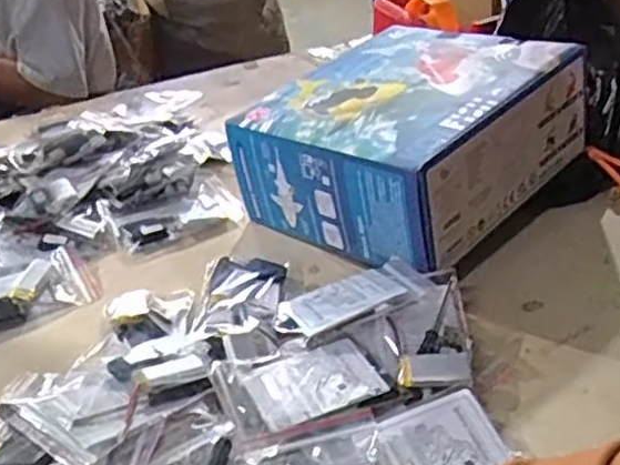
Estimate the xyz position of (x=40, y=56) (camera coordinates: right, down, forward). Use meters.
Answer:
(-0.388, -0.254, 1.073)

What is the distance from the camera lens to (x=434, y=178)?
485 millimetres

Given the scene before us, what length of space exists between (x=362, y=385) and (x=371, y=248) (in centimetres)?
14.0

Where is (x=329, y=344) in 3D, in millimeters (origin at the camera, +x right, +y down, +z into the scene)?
(12, 68, 458)

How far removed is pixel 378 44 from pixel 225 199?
0.197m

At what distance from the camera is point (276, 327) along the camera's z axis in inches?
18.82

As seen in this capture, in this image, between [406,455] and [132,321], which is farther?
[132,321]

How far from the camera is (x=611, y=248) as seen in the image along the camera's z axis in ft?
1.852

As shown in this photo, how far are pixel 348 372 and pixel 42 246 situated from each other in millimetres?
303

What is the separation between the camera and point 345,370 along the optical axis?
0.437 meters

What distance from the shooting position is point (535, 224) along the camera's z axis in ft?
1.937

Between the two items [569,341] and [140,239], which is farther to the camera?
[140,239]

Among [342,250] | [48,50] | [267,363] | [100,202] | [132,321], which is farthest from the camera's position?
[48,50]

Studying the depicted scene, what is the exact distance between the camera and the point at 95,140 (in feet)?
2.349

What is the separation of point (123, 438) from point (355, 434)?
0.400 ft

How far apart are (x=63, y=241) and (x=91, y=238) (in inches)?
0.88

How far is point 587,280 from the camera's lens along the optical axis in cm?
53.2

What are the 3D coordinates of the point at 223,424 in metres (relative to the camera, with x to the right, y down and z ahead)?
(-0.047, 0.103, 0.408)

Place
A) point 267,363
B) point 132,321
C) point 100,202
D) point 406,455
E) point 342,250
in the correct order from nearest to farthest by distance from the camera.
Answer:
1. point 406,455
2. point 267,363
3. point 132,321
4. point 342,250
5. point 100,202

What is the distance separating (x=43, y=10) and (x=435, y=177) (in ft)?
2.517

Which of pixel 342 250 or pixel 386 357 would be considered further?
pixel 342 250

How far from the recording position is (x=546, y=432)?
409 mm

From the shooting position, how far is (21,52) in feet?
3.527
